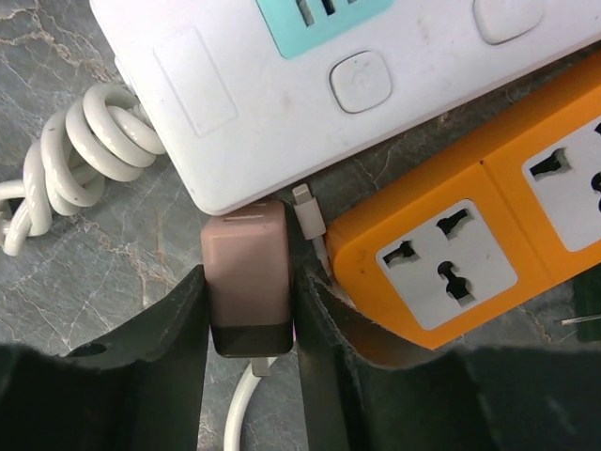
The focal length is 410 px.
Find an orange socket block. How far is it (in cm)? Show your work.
Pixel: (392, 246)
Opposite edges: (481, 127), (576, 274)
Apparent size = √((576 - 481)² + (274 - 127)²) = 175 px
Actual size ≈ 5.5 cm
Depth = focal length × actual size / apparent size = 410 × 5.5 / 175 = 12.9 cm
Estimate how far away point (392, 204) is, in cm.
13.3
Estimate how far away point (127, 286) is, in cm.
17.4
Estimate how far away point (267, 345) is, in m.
0.13
